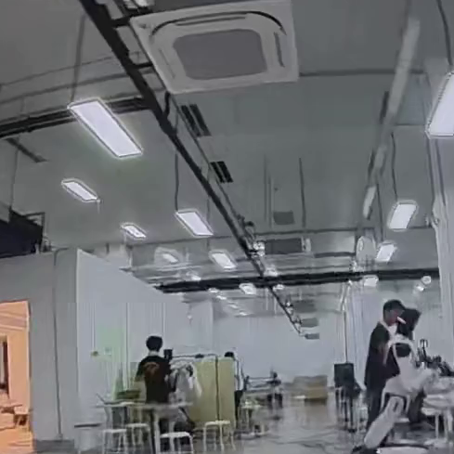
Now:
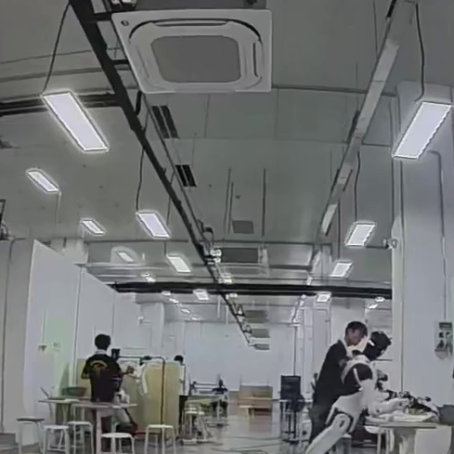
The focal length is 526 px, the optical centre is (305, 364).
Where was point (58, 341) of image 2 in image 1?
[109, 346]
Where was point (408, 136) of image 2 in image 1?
[441, 113]
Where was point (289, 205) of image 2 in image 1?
[327, 192]
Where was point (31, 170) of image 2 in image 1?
[67, 181]
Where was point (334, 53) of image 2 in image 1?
[358, 36]
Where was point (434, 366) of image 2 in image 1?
out of view
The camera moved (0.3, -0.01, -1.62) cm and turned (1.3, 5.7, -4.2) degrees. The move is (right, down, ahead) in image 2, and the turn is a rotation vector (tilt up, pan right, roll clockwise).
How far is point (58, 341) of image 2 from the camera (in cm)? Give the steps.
Same point in image 1: (109, 346)
Lens distortion: too large to triangulate
Depth by eye ~ 738.5 cm
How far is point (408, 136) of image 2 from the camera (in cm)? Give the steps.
Same point in image 1: (441, 113)
Lens distortion: too large to triangulate
Depth by eye ~ 476.1 cm
